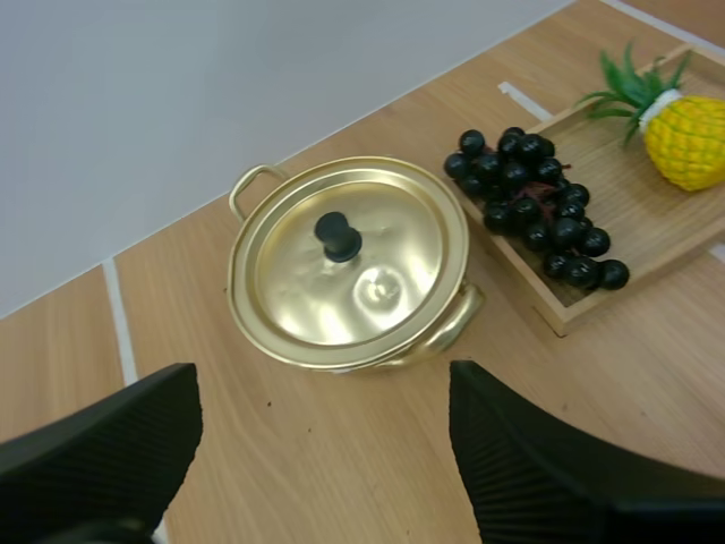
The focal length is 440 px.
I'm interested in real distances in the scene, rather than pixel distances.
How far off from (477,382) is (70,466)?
7.5 cm

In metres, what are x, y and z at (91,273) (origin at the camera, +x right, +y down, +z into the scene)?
(-0.288, 0.008, 0.457)

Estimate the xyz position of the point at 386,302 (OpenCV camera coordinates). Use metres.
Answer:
(0.012, 0.023, 0.276)

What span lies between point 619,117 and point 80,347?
53.2cm

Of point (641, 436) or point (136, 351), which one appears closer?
point (641, 436)

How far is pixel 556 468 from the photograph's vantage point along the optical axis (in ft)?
0.200

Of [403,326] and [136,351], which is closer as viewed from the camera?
[403,326]

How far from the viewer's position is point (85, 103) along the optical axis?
346 mm

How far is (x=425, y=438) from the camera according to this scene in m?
0.297

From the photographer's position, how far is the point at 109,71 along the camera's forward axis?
1.104ft

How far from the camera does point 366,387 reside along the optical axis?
32.6 centimetres

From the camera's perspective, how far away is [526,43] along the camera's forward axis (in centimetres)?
47.7

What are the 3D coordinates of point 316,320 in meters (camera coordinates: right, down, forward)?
(-0.033, 0.035, 0.282)

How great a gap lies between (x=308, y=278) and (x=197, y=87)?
0.687 feet

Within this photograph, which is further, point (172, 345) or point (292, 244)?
point (172, 345)

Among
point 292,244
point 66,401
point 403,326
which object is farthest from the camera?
point 66,401

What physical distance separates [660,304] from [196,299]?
1.233ft

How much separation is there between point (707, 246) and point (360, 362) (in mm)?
258

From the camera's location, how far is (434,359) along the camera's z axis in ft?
1.061

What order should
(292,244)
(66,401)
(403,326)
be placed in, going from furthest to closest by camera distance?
(66,401) > (292,244) > (403,326)

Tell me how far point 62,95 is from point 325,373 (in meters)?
0.293

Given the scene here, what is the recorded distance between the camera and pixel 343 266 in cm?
29.2

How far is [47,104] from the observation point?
13.12 inches
